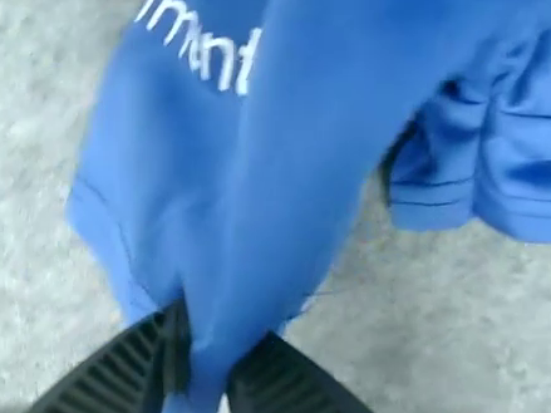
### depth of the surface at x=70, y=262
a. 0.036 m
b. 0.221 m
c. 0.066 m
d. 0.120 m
b

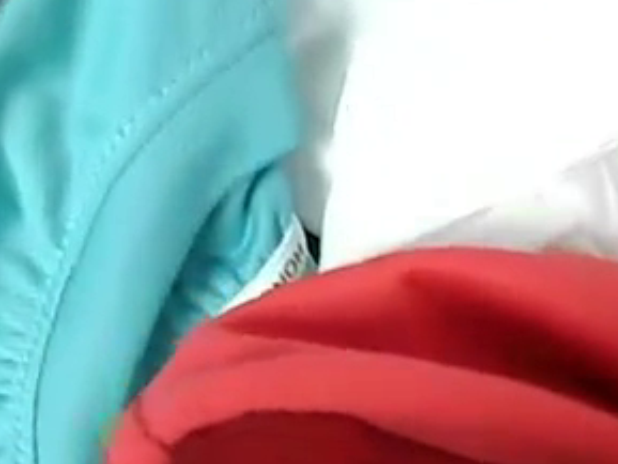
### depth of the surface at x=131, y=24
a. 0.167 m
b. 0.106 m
a

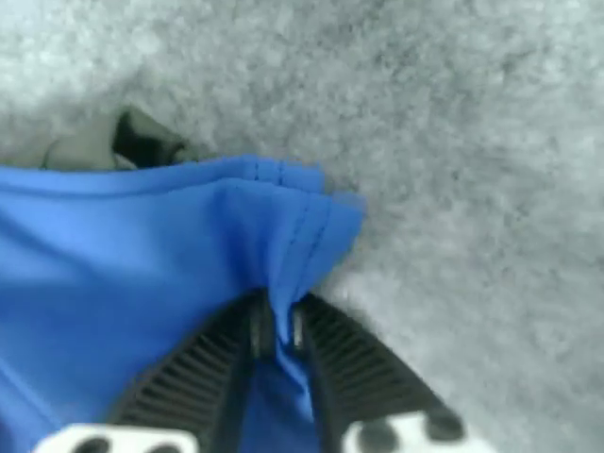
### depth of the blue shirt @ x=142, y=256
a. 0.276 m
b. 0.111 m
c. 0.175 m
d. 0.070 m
b

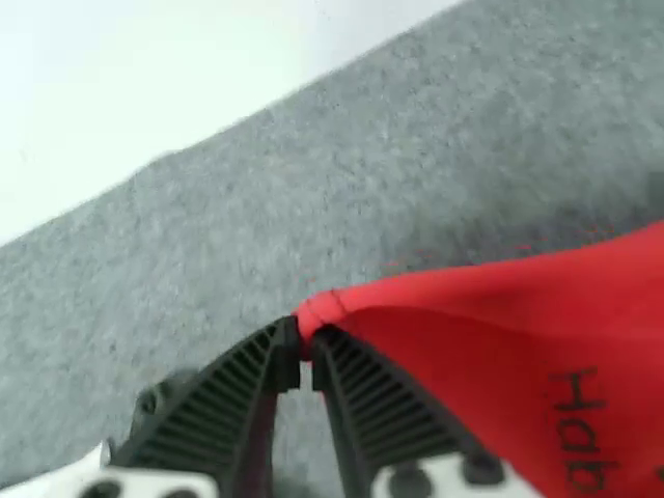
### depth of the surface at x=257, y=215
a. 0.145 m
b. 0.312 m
b

